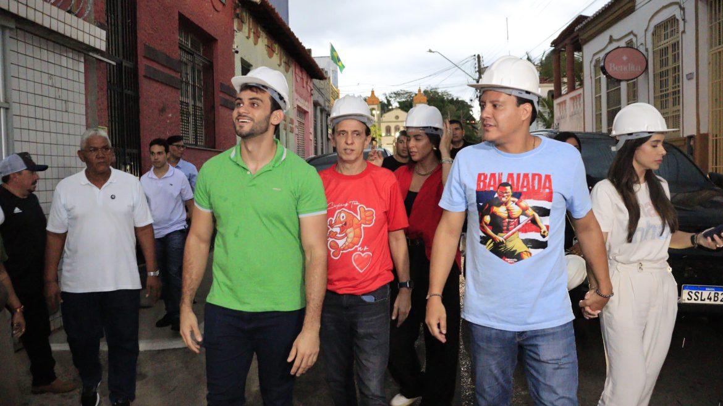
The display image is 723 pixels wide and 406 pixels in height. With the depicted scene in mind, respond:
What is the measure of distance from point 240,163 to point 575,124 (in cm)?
2413

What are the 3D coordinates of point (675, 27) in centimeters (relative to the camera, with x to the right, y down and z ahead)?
(793, -443, 1477)

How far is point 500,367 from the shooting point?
2.69 m

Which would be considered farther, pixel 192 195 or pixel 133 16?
pixel 133 16

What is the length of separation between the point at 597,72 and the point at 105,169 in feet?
67.7

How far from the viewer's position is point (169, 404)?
14.0 ft

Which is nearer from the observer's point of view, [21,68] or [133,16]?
[21,68]

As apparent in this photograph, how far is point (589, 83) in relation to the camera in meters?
22.1

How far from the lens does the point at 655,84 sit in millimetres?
16188

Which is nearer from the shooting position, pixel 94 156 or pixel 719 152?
pixel 94 156

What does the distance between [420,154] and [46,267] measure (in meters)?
2.75

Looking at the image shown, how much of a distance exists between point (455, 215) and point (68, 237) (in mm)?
2855

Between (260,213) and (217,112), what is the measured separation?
10.7 metres

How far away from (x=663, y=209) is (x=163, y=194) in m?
4.97

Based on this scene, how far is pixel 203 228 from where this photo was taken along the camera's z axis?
9.59ft

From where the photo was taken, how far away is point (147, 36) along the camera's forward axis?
930cm

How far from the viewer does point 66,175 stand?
21.9 feet

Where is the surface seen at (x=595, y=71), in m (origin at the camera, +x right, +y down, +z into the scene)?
(8.61, -4.84, 21.55)

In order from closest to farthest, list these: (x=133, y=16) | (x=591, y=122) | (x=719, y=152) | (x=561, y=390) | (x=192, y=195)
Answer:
(x=561, y=390)
(x=192, y=195)
(x=133, y=16)
(x=719, y=152)
(x=591, y=122)

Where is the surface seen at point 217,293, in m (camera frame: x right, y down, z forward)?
(-0.69, 0.44, 2.82)

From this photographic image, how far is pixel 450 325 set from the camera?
12.4 feet

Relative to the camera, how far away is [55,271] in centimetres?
417

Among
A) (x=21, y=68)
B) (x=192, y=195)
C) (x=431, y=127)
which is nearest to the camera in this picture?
(x=431, y=127)
